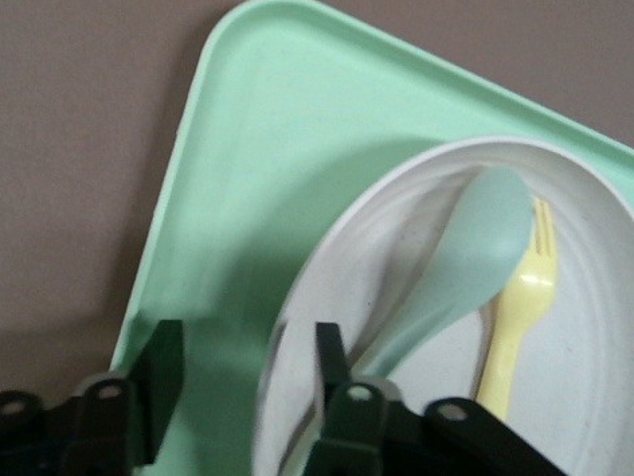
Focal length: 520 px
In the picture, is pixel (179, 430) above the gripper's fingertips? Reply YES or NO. NO
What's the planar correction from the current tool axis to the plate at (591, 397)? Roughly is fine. right 14 cm and down 3 cm
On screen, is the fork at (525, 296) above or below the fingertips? above
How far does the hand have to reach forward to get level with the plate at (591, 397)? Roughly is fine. approximately 4 cm
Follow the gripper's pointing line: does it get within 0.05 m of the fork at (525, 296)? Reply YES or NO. NO
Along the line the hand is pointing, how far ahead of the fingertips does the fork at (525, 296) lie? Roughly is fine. approximately 3 cm
